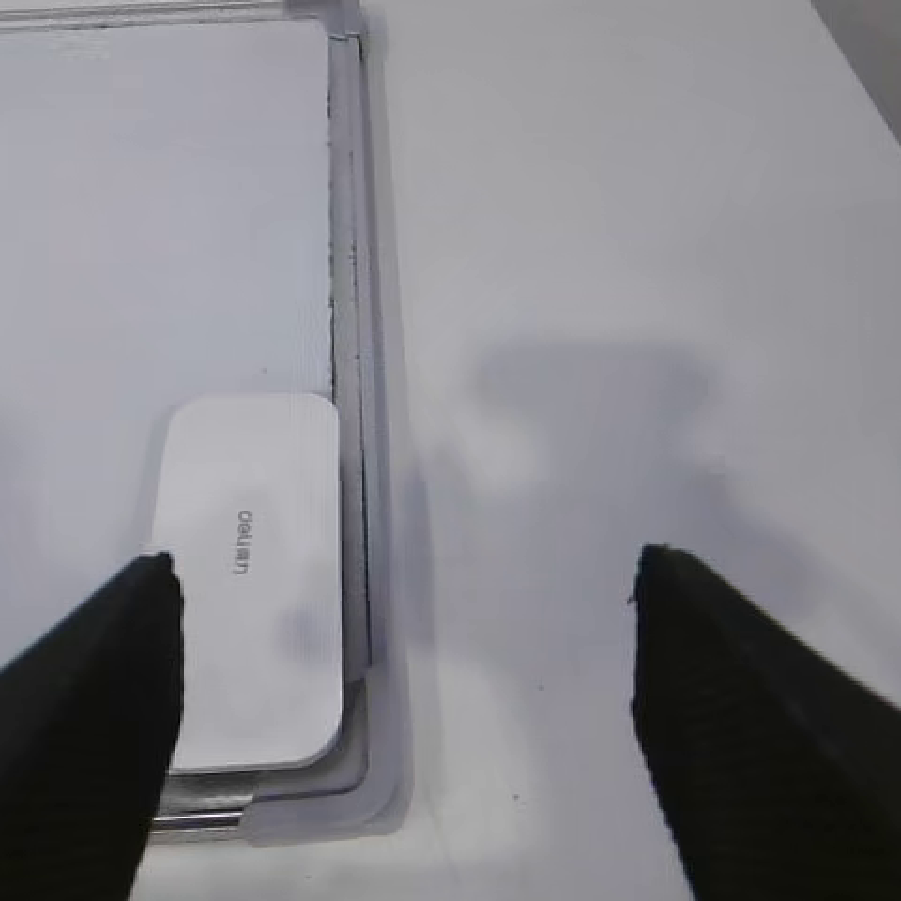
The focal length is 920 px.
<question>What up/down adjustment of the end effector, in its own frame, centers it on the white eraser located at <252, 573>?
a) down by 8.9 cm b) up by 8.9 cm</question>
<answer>a)</answer>
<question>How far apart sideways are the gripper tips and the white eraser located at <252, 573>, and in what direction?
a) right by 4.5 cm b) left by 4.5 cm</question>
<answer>b)</answer>
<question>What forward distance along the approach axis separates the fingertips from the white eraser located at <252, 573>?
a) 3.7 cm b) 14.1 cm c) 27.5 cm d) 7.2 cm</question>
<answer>b)</answer>
